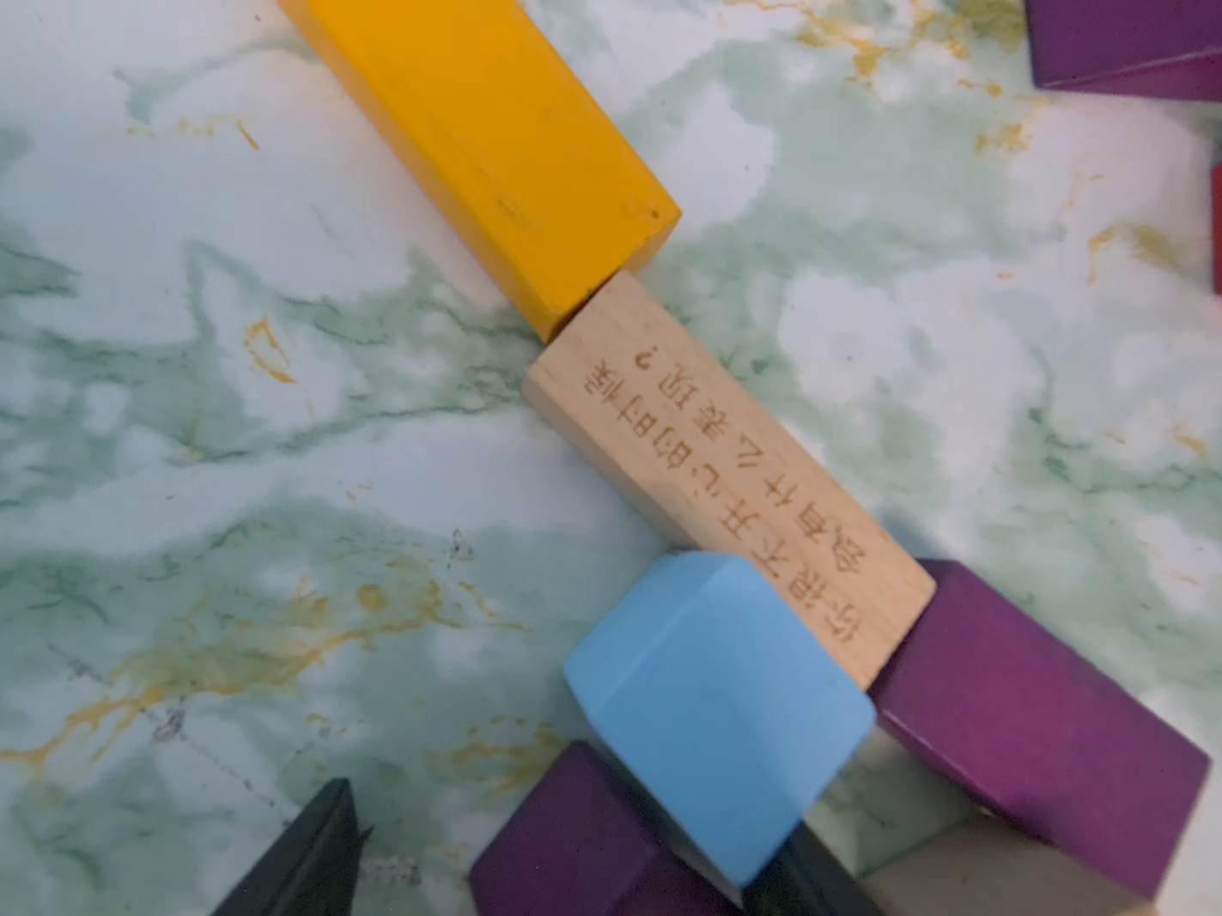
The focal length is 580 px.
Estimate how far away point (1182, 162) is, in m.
0.131
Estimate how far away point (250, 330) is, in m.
0.104
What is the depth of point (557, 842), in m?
0.092
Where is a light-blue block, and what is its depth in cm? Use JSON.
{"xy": [712, 706], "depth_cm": 8.2}
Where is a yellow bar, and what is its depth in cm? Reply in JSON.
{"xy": [489, 135], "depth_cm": 9.6}
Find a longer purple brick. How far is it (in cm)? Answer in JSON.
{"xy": [1038, 723], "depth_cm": 10.1}
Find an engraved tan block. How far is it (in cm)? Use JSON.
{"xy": [729, 482], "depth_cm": 9.7}
